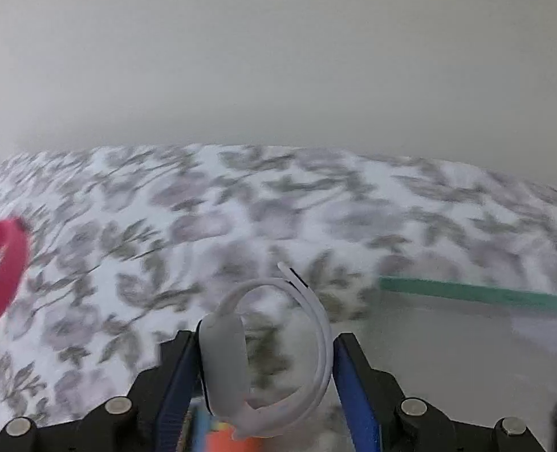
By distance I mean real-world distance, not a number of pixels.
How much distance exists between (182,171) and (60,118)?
34.1 centimetres

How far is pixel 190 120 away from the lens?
0.462 metres

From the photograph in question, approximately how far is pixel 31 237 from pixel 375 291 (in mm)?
438

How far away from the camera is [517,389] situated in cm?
18.3

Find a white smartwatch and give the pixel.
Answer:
(255, 358)

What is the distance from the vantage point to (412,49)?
30.9cm

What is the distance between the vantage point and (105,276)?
1.054 ft

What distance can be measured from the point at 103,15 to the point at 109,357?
1.456 ft

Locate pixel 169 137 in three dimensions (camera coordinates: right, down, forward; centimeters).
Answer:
(-16.0, -13.3, 49.3)

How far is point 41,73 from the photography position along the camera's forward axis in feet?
1.596

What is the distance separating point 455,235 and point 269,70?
26.8 cm

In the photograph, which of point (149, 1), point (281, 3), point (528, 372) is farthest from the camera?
point (149, 1)

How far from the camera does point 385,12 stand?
11.56 inches

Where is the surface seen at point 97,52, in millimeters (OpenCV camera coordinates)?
(-267, -266, 430)

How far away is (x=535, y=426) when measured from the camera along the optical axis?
0.160 m

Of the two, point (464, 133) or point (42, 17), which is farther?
point (42, 17)

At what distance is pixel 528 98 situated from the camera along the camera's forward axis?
0.937 ft

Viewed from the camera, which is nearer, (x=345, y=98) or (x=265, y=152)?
(x=345, y=98)
